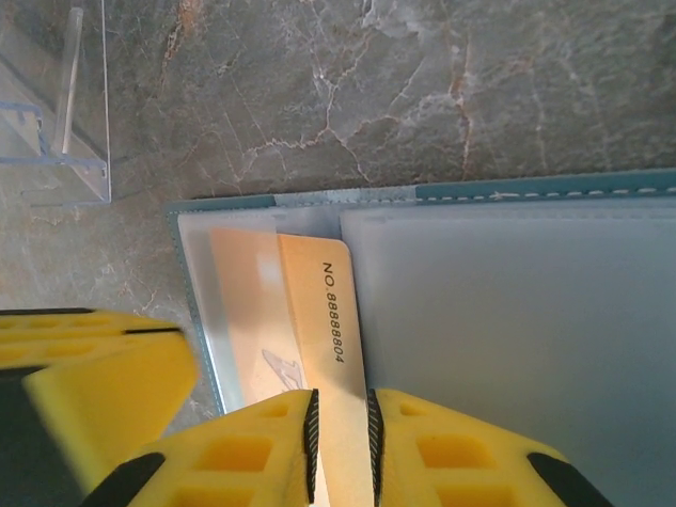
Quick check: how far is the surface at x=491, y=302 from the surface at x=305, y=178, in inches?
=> Around 2 inches, point to point.
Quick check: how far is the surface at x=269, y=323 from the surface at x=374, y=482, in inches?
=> Around 2 inches, point to point.
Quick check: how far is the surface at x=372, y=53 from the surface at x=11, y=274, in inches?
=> Around 18 inches, point to point.
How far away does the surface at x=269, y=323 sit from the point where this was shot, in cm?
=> 12 centimeters.
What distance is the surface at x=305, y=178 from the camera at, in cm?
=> Close to 11 centimeters.
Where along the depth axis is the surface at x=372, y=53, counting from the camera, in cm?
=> Estimated at 8 centimeters.
